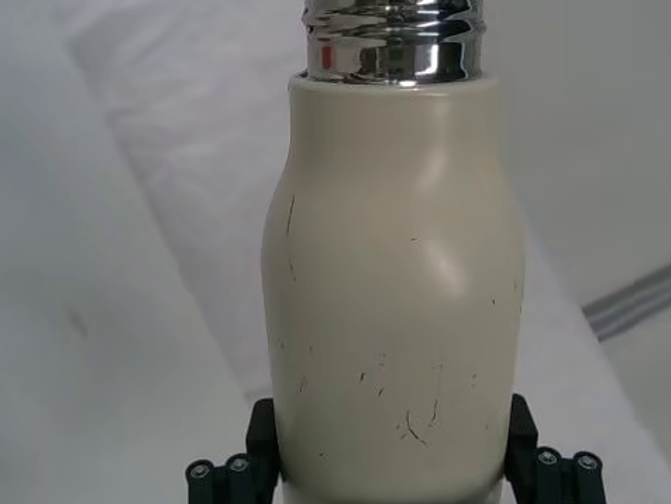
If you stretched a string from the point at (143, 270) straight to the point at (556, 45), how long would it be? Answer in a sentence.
Measured point to point, the point at (143, 270) and the point at (556, 45) are 567 millimeters apart.
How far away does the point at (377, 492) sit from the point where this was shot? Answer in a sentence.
The point at (377, 492) is at a depth of 140 millimeters.
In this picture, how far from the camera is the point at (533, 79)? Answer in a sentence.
The range from the camera to the point at (533, 79) is 693 millimeters.
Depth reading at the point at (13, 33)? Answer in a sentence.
The z-distance from the camera to the point at (13, 33) is 465 millimeters.
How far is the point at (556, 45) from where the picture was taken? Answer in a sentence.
In this image, the depth of the point at (556, 45) is roughly 685 millimeters.
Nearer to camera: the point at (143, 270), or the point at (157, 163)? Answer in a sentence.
Checking the point at (143, 270) against the point at (157, 163), the one with less depth is the point at (143, 270).
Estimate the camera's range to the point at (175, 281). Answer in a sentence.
The distance between the lens and the point at (175, 281) is 496 millimeters.
